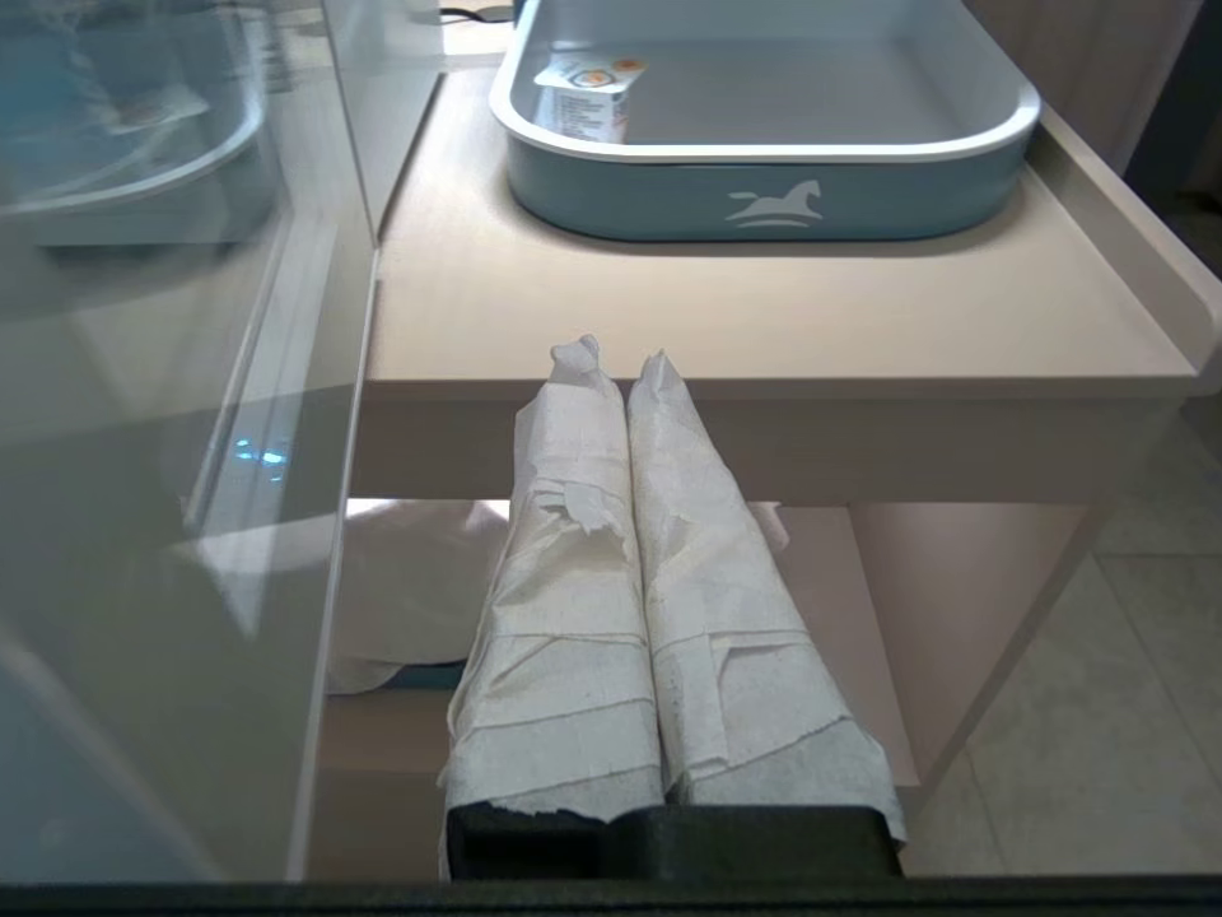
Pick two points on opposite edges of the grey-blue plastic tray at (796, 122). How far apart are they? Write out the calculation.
Actual size ≈ 32.5 cm
Edges: (497, 122), (1035, 122)
Size in pixels = 1035 - 497 = 538 px
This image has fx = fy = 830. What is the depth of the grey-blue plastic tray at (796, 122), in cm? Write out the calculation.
Distance = focal length * actual size / size in pixels = 830 * 32.5 / 538 = 50.1 cm
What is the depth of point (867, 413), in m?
0.439
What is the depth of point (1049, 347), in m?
0.433
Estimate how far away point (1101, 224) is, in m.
0.489
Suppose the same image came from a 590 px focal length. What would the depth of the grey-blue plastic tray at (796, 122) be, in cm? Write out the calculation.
Distance = focal length * actual size / size in pixels = 590 * 32.5 / 538 = 35.6 cm
